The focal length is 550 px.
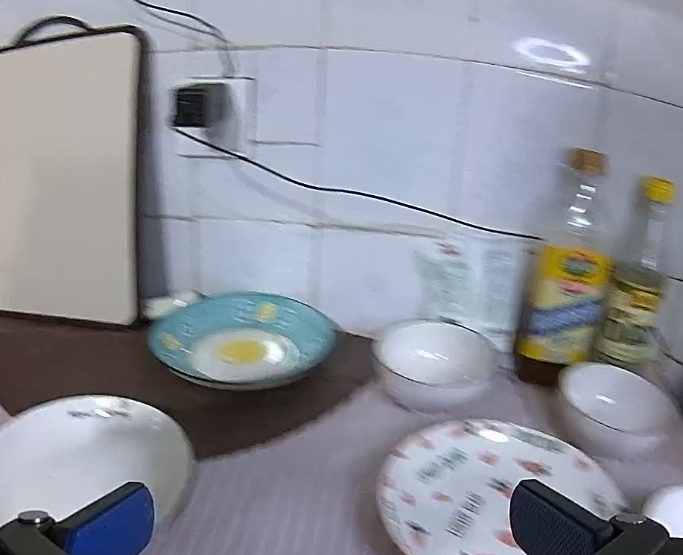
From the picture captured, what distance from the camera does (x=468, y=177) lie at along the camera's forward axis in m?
0.591

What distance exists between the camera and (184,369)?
541 mm

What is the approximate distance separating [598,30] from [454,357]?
38.7 cm

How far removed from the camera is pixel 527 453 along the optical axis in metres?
0.453

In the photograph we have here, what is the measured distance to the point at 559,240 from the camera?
1.786ft

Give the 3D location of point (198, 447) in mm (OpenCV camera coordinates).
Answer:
(-129, 151, 469)

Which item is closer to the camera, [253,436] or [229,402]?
[253,436]

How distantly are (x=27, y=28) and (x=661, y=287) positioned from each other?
32.14 inches

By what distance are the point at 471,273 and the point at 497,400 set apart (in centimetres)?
14.2

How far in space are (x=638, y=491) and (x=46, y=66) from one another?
0.803 meters

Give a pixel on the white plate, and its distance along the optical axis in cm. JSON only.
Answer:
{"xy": [76, 464], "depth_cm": 42.8}

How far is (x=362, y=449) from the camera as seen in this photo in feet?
1.574

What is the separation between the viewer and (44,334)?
0.631 metres

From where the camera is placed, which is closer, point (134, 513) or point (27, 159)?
point (134, 513)

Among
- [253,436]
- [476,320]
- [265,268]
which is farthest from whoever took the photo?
[265,268]

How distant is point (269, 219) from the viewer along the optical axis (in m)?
0.646

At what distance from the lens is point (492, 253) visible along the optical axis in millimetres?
607

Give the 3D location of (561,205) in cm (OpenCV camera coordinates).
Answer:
(23.6, -8.2, 56.1)
